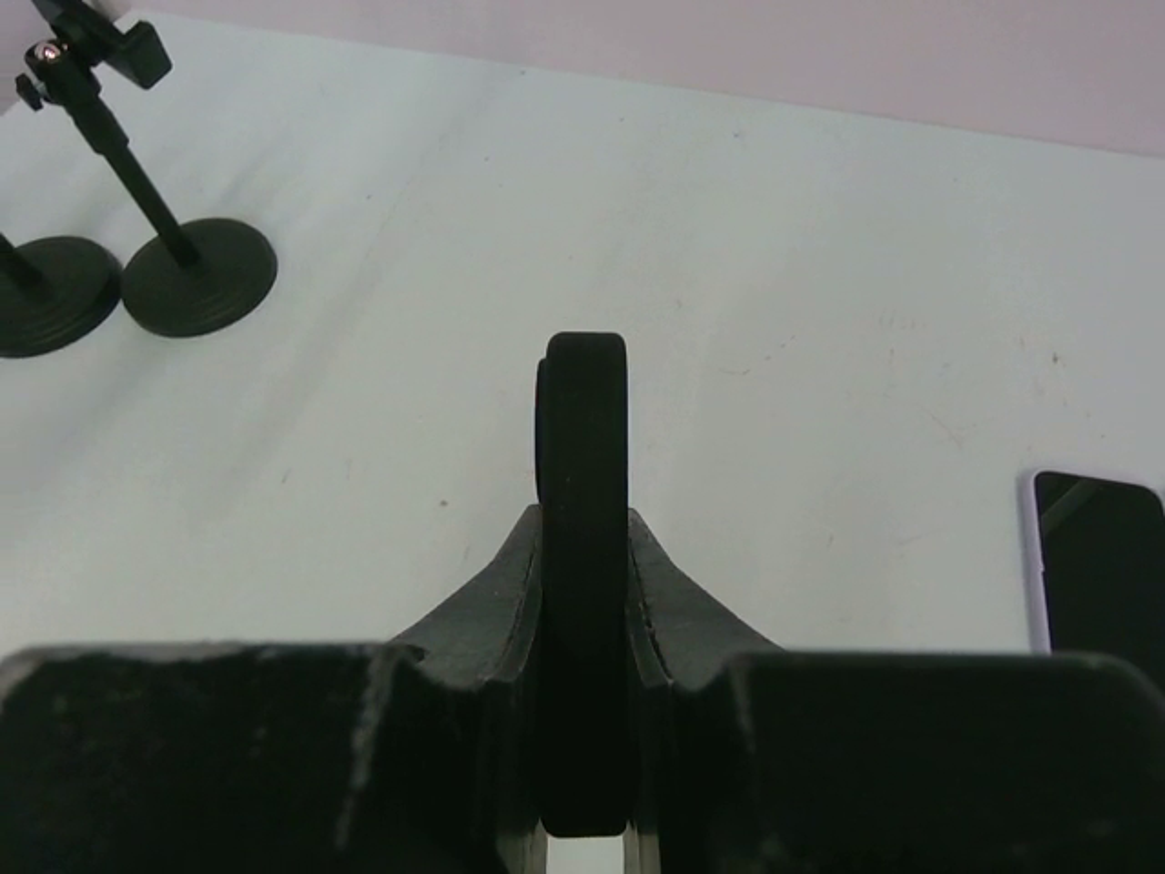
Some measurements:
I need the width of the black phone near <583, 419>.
0.012 m
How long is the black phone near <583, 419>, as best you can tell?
0.072 m
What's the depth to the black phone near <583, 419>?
0.105 m
